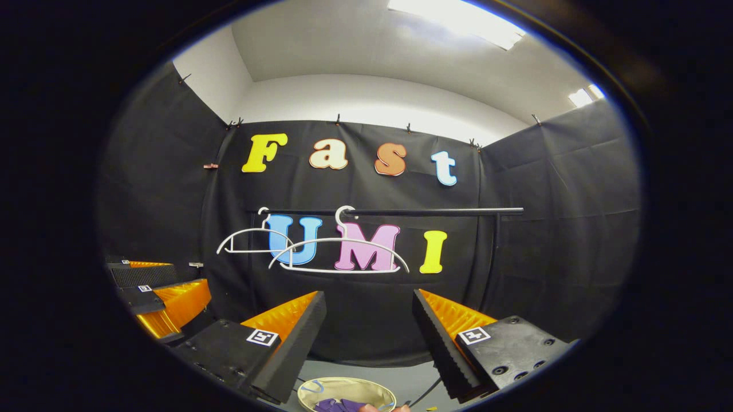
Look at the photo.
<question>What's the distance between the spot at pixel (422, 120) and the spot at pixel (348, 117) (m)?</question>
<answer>Approx. 0.782m.</answer>
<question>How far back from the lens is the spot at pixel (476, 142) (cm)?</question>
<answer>Approx. 128.2cm.</answer>
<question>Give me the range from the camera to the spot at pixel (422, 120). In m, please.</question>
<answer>Approx. 1.548m.</answer>
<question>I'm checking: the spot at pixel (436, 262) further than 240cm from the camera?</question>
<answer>Nope.</answer>
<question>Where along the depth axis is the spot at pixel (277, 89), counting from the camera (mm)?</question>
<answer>Approx. 1415mm.</answer>
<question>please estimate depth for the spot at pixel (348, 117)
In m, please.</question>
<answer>Approx. 1.231m.</answer>
